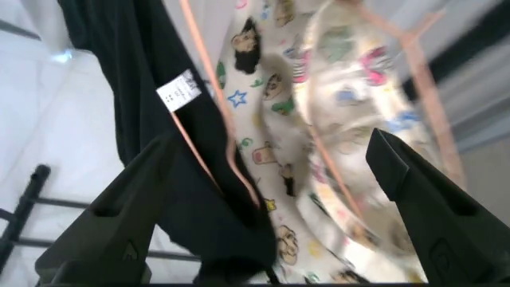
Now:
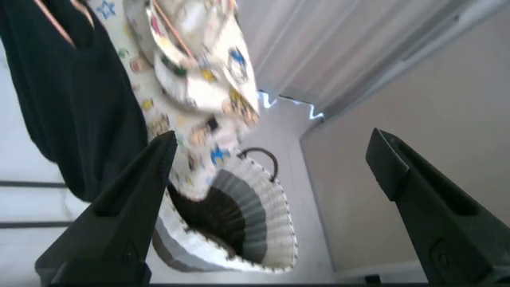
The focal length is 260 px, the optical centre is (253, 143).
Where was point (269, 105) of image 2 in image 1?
hidden
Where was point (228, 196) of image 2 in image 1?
hidden
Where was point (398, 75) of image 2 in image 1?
out of view
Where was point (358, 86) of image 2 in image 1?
[472, 124]
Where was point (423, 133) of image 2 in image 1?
out of view
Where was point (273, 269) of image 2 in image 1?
out of view
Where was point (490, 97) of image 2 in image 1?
out of view
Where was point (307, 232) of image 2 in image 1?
out of view
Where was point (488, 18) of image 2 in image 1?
out of view
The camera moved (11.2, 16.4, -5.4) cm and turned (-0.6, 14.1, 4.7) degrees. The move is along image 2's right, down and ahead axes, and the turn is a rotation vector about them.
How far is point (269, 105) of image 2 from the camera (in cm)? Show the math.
Same point in image 1: hidden, so can't triangulate
Depth by eye ~ 165.2 cm
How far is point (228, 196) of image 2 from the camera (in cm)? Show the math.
Same point in image 1: hidden, so can't triangulate
Depth by eye ~ 107.4 cm
